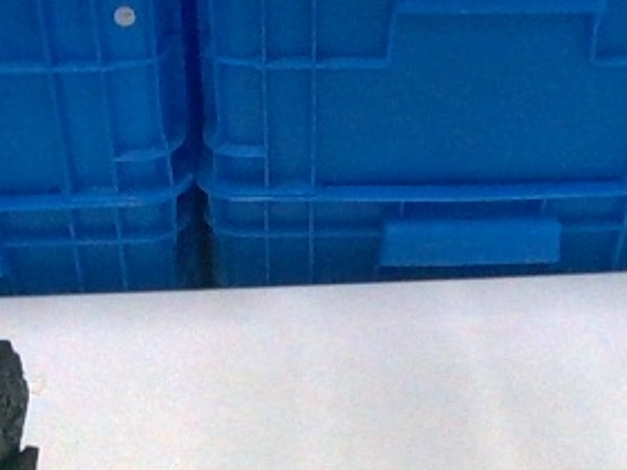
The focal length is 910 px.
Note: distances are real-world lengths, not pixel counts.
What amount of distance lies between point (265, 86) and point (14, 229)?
165mm

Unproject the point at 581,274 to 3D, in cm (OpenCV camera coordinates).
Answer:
(15.9, 2.3, 54.0)

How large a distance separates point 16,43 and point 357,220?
0.210m

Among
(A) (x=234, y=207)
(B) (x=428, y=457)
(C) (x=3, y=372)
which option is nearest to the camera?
(C) (x=3, y=372)

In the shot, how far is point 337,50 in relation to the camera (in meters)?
0.468

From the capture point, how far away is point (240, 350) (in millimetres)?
486

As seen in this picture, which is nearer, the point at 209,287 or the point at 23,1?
the point at 23,1

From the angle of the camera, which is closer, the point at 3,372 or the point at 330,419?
the point at 3,372

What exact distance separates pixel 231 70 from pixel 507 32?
145mm

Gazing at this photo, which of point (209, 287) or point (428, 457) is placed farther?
point (209, 287)

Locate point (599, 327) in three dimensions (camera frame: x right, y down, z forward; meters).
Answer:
(0.157, 0.051, 0.500)

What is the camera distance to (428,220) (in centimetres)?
52.5

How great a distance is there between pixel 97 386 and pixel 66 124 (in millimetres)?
137

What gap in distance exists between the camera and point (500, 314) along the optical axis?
509 millimetres

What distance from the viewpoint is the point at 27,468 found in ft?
0.363

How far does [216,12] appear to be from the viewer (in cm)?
45.5

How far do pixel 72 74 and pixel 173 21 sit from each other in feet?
0.194

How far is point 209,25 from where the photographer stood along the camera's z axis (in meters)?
0.466

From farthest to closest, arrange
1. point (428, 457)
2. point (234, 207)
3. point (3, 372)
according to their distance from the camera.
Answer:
point (234, 207)
point (428, 457)
point (3, 372)

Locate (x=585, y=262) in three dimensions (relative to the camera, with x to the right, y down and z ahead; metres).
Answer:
(0.167, 0.017, 0.557)

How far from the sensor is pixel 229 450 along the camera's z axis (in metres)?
0.432

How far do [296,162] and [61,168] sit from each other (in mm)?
128

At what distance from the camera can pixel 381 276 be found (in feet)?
1.817
